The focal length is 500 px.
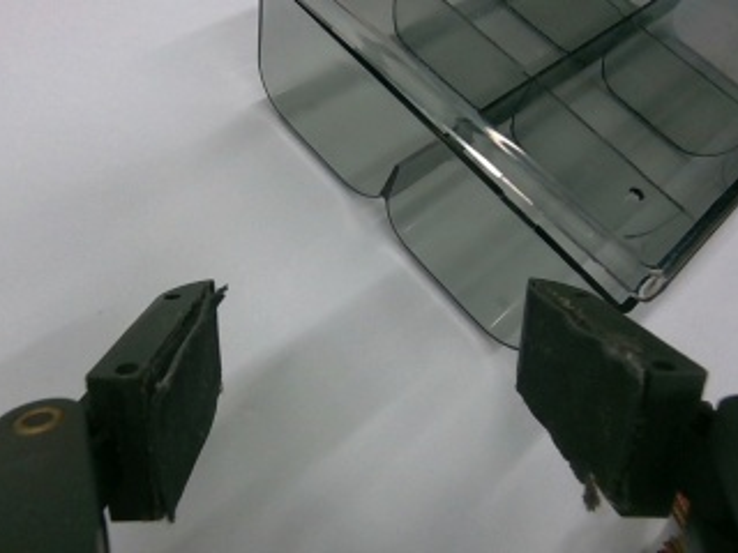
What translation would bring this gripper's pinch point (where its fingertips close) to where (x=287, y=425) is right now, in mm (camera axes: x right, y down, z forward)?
(-22, 30, 10)

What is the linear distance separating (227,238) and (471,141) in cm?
7.2

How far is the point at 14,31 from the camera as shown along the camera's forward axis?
155 mm

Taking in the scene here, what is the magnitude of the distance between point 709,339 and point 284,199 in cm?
14.1

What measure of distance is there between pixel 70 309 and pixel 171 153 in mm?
56

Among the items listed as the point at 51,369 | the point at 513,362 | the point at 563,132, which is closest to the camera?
the point at 51,369

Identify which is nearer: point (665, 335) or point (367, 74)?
point (367, 74)

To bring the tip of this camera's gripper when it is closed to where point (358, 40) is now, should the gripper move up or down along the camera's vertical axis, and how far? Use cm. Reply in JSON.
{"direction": "up", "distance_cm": 6.5}

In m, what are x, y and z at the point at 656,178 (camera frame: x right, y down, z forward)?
(0.105, -0.036, 0.191)

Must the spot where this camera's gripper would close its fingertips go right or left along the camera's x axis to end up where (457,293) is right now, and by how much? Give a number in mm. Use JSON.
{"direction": "right", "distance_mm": 24}

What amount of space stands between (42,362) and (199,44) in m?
0.118

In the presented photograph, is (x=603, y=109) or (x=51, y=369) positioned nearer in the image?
(x=51, y=369)

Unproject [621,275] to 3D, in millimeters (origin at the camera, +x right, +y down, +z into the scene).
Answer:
(52, 0, 108)

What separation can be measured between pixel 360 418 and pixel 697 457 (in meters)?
0.077

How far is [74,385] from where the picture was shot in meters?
0.115

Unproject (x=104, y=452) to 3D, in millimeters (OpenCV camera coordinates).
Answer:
(-34, 23, 62)

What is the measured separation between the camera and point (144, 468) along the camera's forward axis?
0.206 ft

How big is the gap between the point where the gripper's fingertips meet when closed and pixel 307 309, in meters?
0.030

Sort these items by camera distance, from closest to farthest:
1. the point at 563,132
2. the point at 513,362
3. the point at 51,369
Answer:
the point at 51,369, the point at 513,362, the point at 563,132

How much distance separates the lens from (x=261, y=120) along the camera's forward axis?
0.532 feet

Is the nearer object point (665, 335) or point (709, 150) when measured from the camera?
point (665, 335)

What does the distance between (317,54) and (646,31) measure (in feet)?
0.563

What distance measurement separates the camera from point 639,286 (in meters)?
0.108

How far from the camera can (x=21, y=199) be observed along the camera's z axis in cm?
13.1

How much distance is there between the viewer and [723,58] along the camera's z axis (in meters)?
0.227

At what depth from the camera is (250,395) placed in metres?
0.124

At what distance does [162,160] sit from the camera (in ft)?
0.483
